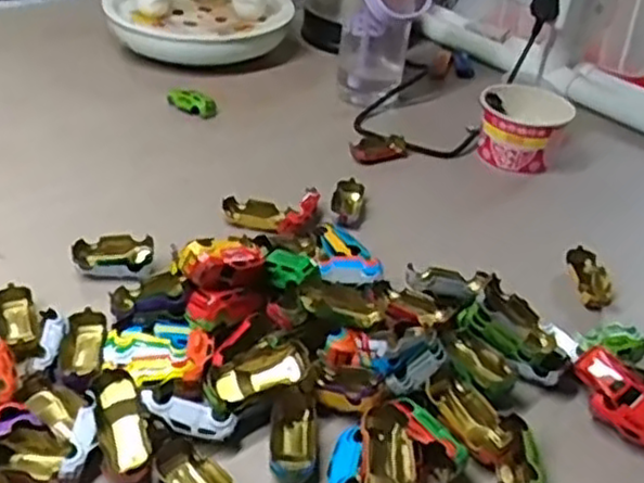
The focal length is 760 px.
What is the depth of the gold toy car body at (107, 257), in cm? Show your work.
Edges: (71, 256), (153, 256)
Actual size ~ 6.8 cm
Size in the image = 153 - 71 = 82 px
Depth = focal length * actual size / size in the image = 760 * 6.8 / 82 = 63.0 cm
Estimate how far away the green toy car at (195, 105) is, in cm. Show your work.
Edges: (167, 95), (217, 109)
Actual size ~ 6.0 cm
Size in the image = sqrt((217 - 167)**2 + (109 - 95)**2) = 52 px
Depth = focal length * actual size / size in the image = 760 * 6.0 / 52 = 87.7 cm
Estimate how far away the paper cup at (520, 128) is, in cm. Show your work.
Edges: (480, 118), (574, 118)
Actual size ~ 10.1 cm
Size in the image = 574 - 480 = 94 px
Depth = focal length * actual size / size in the image = 760 * 10.1 / 94 = 81.7 cm
